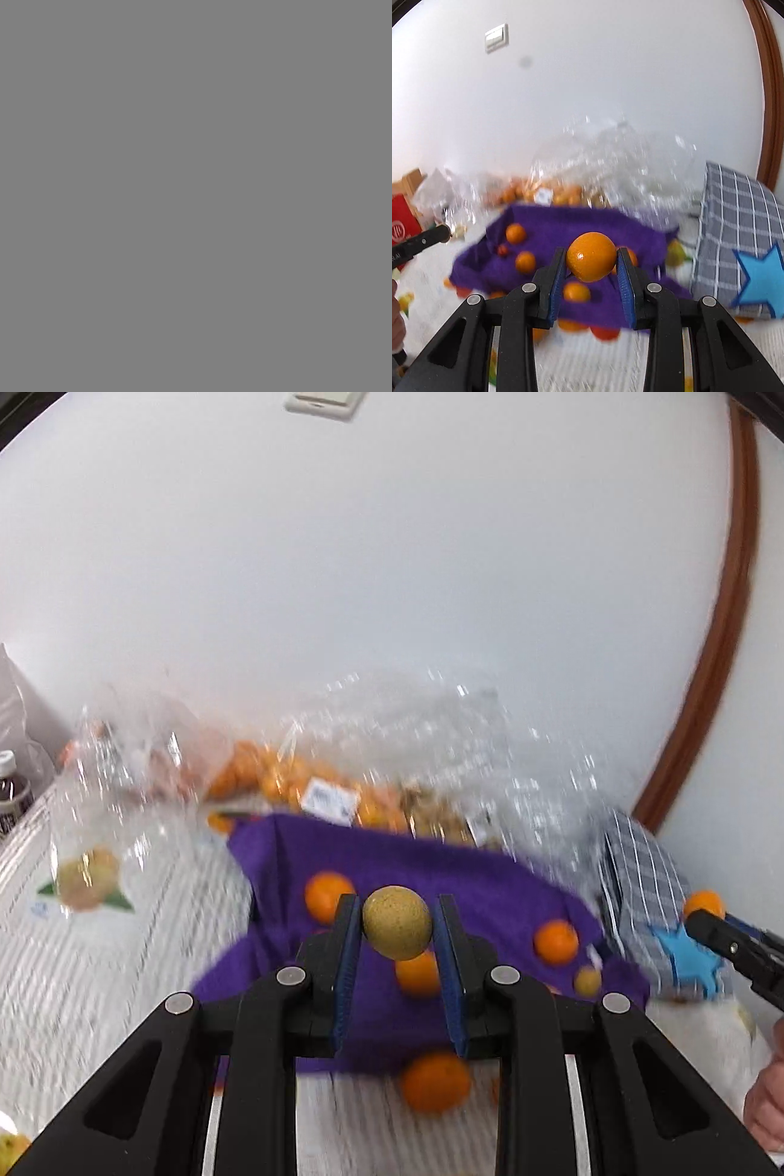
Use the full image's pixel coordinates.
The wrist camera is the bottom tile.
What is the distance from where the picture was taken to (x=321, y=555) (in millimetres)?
379

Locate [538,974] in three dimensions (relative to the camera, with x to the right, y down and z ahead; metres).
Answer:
(0.128, 0.165, 0.276)

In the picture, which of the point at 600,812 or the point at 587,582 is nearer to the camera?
the point at 600,812

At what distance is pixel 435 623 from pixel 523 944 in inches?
15.34

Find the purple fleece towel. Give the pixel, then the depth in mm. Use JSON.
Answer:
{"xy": [462, 875], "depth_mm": 373}

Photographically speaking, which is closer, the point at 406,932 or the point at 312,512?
the point at 406,932

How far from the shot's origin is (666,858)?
19.44 inches

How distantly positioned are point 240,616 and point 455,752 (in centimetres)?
31.4

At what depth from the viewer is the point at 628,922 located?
362 millimetres

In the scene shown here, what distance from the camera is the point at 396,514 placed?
0.370m

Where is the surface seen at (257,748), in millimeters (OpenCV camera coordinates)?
(-157, -42, 410)

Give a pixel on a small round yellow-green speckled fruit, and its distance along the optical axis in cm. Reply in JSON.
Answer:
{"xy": [397, 921], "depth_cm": 10.5}

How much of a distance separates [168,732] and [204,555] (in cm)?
23.4

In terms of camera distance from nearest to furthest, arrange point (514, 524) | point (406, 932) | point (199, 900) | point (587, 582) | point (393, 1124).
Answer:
point (406, 932) → point (393, 1124) → point (199, 900) → point (514, 524) → point (587, 582)

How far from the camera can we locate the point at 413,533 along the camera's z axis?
1.264 feet

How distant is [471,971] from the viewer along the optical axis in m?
0.076

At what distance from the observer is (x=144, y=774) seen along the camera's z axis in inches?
10.65

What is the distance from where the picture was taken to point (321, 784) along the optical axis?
40.1 cm

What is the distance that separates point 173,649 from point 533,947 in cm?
52.9
